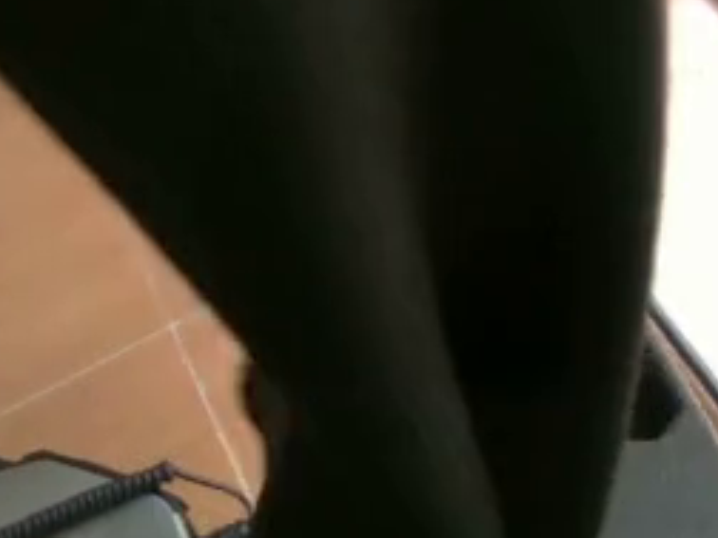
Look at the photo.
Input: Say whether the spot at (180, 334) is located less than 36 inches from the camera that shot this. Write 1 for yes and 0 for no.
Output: 0
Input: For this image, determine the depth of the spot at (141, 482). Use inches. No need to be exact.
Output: Its depth is about 34 inches.
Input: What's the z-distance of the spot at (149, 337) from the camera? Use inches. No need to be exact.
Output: Depth: 48 inches.
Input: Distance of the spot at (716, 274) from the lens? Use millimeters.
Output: 1164 millimeters, roughly.
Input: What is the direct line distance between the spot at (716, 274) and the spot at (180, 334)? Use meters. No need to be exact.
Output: I'd say 0.69 meters.
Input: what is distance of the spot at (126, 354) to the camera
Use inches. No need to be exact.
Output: Close to 48 inches.
